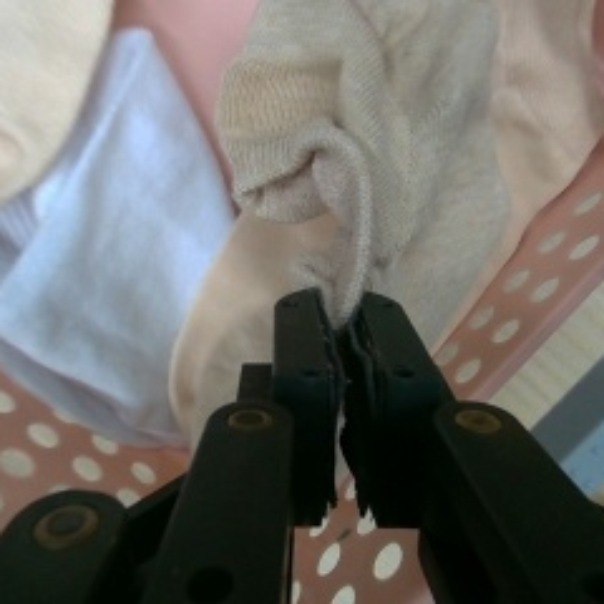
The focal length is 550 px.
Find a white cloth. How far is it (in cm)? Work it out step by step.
Location: (81, 260)
Opposite edges: (7, 372), (217, 173)
Size in pixels = √((217 − 7)² + (372 − 173)²) = 289 px
True size ≈ 8.4 cm
Distance from the camera = focal length × true size / size in pixels = 550 × 8.4 / 289 = 16.0 cm
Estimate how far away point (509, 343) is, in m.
0.144
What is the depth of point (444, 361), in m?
0.163
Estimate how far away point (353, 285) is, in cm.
10.8
